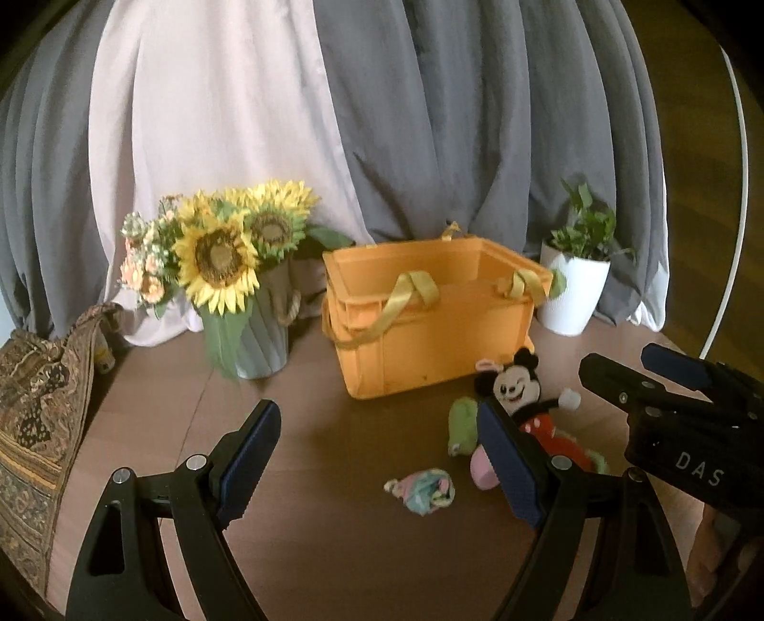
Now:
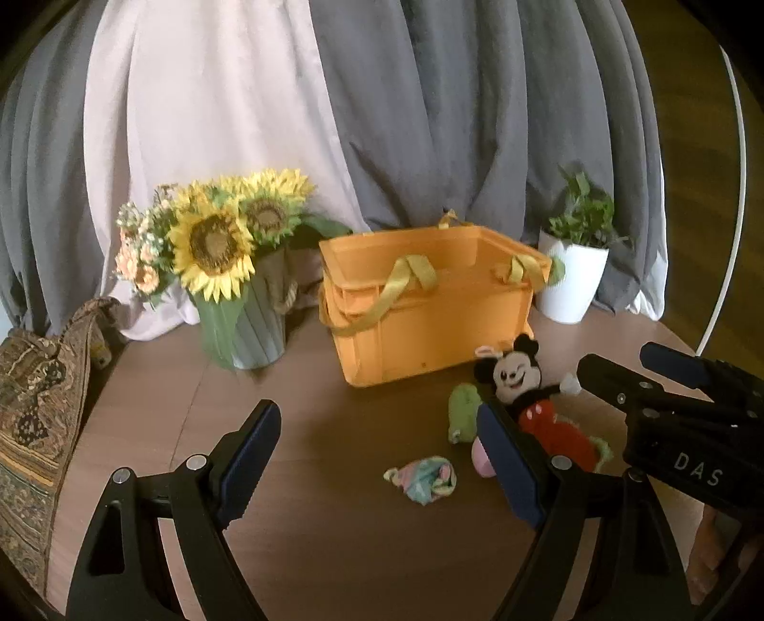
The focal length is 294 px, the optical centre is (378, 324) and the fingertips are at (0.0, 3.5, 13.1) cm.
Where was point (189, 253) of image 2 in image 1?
[194, 265]
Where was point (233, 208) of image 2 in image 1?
[238, 223]
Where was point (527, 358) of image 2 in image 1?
[527, 372]
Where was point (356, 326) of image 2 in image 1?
[358, 340]
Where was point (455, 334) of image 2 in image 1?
[456, 347]
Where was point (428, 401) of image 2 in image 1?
[428, 414]
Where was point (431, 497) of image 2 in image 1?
[429, 509]
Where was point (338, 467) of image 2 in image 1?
[339, 478]
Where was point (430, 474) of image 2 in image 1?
[429, 486]
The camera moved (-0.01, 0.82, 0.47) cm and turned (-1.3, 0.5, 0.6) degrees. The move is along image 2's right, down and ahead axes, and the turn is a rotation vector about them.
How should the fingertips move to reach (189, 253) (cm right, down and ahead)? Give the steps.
In image 1: (194, 265)
Lens distortion: too large to triangulate
Estimated depth ≈ 23.6 cm
Right of the camera ≈ -18.3 cm
Down from the camera ≈ -6.9 cm
Offset = (right, down, depth) - fingertips = (-18.3, -6.9, 23.6) - (0.0, 3.5, 13.1) = (-18.3, -10.4, 10.5) cm
Between the fingers? no
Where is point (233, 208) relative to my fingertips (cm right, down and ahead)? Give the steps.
In image 1: (238, 223)
Lens distortion: too large to triangulate
Estimated depth ≈ 22.9 cm
Right of the camera ≈ -13.2 cm
Down from the camera ≈ -10.5 cm
Offset = (right, down, depth) - fingertips = (-13.2, -10.5, 22.9) - (0.0, 3.5, 13.1) = (-13.2, -14.0, 9.8) cm
Between the fingers? no
